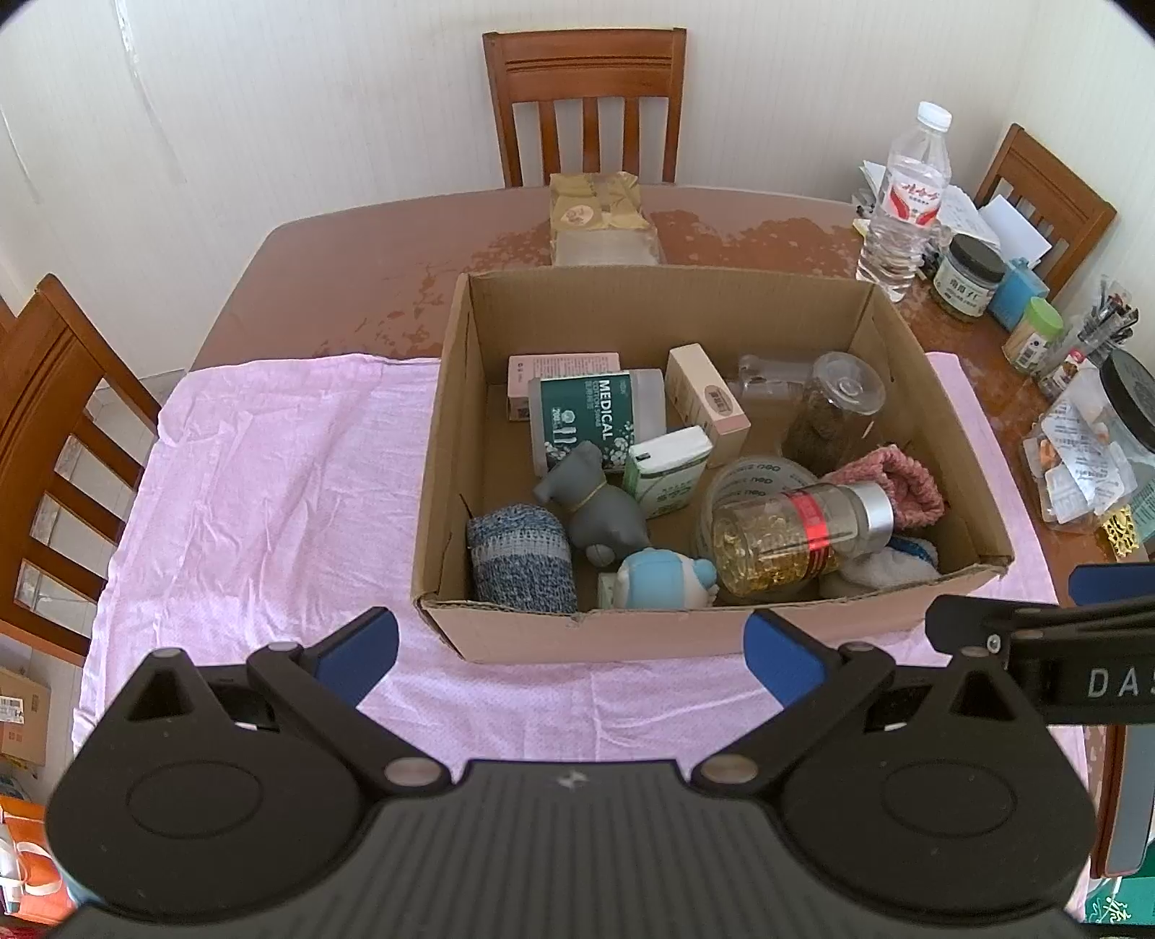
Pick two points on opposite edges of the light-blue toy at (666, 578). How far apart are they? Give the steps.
Real size: about 4.9 cm
Endpoints: (615, 578), (716, 578)
Apparent size = 716 - 615 = 101 px
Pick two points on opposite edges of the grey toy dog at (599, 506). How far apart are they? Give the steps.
Real size: about 3.7 cm
Endpoints: (568, 532), (621, 489)
Apparent size = sqrt((621 - 568)^2 + (532 - 489)^2) = 68 px
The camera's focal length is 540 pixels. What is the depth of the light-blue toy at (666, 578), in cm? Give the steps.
Depth = focal length * real size / apparent size = 540 * 4.9 / 101 = 26.2 cm
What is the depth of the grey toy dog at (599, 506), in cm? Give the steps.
Depth = focal length * real size / apparent size = 540 * 3.7 / 68 = 29.4 cm
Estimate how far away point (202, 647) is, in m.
0.283
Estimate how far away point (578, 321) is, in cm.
34.5
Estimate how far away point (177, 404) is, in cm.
39.6
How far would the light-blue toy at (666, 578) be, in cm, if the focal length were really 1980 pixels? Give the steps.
Depth = focal length * real size / apparent size = 1980 * 4.9 / 101 = 96.1 cm
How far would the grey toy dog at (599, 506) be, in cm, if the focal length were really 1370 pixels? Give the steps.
Depth = focal length * real size / apparent size = 1370 * 3.7 / 68 = 74.5 cm
